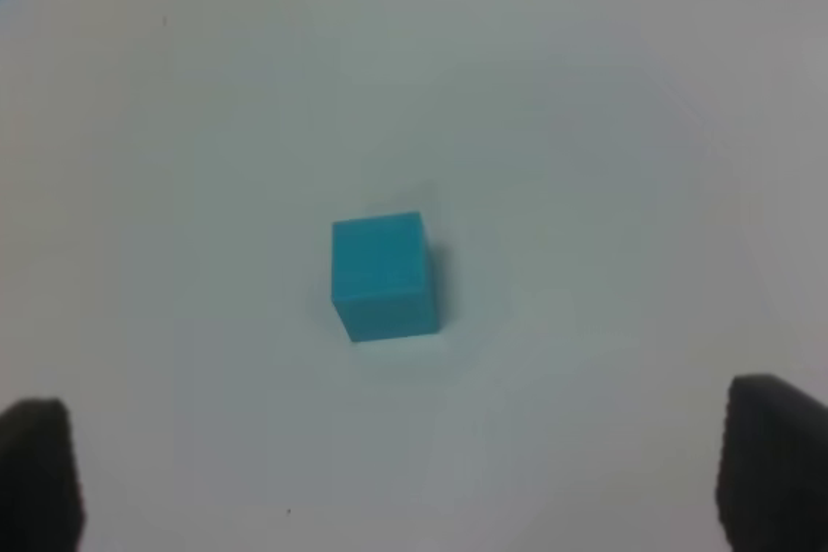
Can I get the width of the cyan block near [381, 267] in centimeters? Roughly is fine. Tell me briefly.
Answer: Just about 4 cm.
